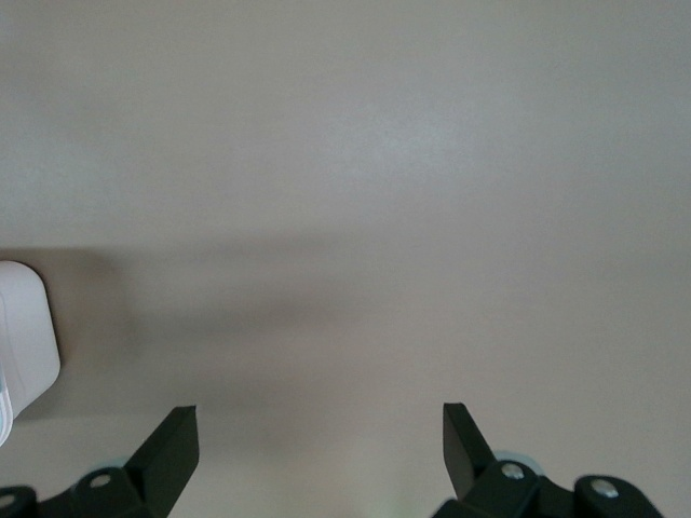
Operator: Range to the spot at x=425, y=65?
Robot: 54.8cm.
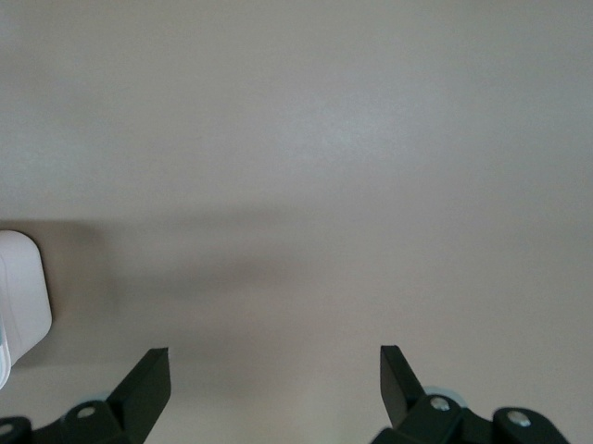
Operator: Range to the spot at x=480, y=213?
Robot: 59.6cm.
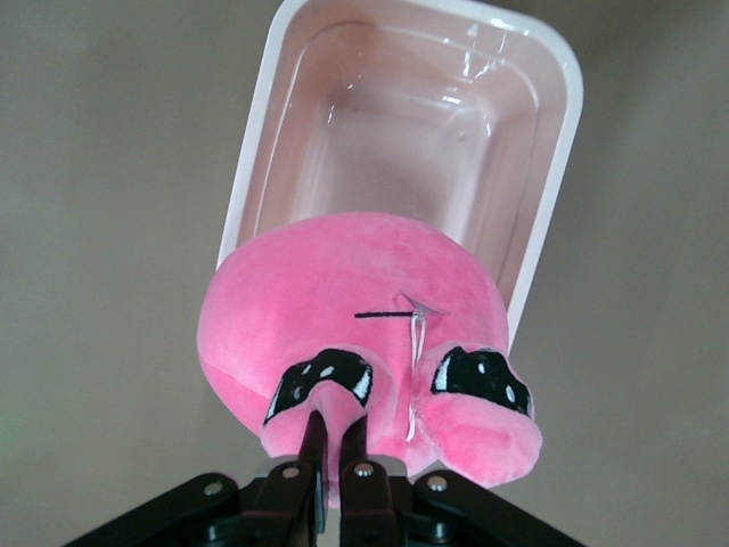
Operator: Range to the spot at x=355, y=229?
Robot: 23.2cm.
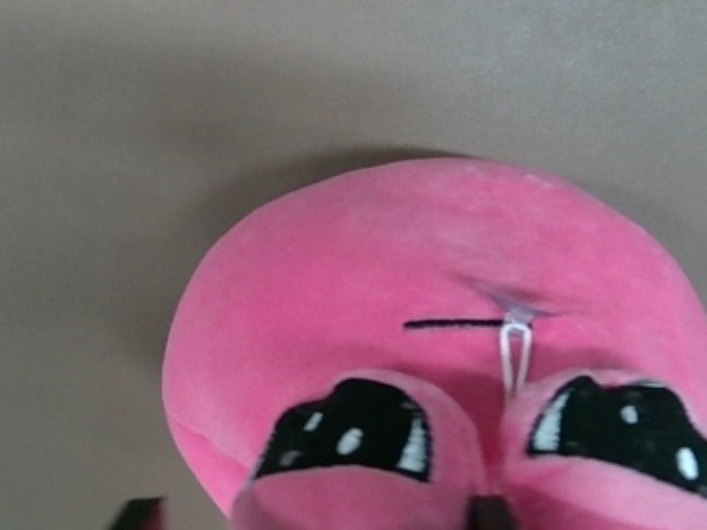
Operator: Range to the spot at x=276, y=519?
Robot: 14.7cm.
